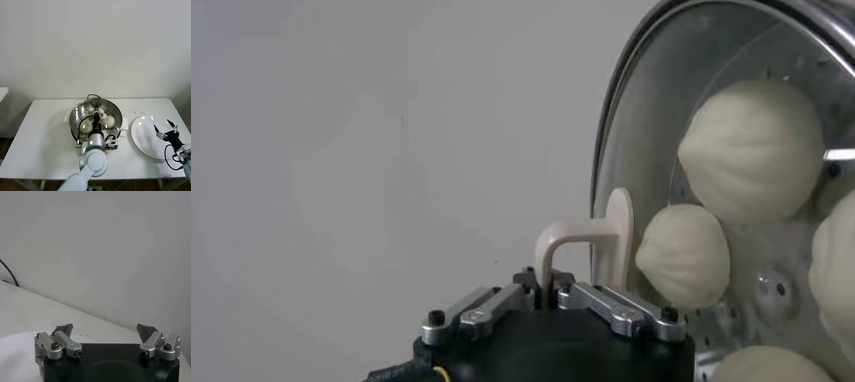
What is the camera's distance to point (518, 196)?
544 mm

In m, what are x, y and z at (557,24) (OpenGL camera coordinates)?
(0.051, 0.249, -0.529)

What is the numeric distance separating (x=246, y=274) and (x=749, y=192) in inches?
26.34

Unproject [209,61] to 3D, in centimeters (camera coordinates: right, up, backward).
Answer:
(-46.2, 19.0, -51.4)

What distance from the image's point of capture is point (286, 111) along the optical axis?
1.716 feet

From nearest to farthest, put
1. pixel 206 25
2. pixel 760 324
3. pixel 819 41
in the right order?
1. pixel 819 41
2. pixel 760 324
3. pixel 206 25

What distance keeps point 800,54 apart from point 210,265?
74.6 cm

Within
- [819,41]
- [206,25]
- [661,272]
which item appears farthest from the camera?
[206,25]

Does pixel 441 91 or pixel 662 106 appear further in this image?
pixel 441 91

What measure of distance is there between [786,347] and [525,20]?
0.499m

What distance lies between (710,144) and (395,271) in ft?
1.599

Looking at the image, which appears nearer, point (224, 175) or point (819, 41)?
point (819, 41)

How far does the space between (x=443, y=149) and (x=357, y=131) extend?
13.1 cm

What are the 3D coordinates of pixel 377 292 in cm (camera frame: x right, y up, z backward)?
(-22.8, -15.9, -54.6)

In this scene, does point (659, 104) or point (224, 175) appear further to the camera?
point (224, 175)

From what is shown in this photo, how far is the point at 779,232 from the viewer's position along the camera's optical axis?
193mm

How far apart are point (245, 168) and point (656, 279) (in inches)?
23.48

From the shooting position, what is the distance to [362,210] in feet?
1.762

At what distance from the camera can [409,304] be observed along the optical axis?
1.801 ft

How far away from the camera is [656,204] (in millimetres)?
316

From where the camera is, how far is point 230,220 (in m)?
0.534

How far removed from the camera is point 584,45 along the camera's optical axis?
0.533 metres

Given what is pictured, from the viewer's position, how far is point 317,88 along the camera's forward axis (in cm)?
52.1
